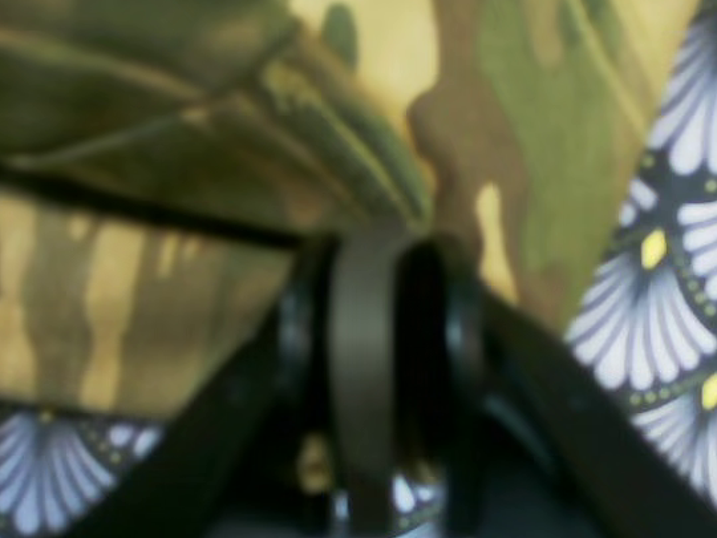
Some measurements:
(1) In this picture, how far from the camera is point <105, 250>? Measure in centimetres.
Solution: Roughly 12.2 centimetres from the viewpoint.
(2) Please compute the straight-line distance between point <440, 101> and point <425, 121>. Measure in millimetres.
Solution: Around 4 millimetres.
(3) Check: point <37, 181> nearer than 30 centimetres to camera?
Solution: yes
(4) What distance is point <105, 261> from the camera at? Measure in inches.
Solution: Point <105, 261> sits about 4.8 inches away.
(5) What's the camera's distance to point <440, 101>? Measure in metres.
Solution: 0.116 metres or so.
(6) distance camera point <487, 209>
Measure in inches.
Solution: The camera is 4.7 inches from point <487, 209>.
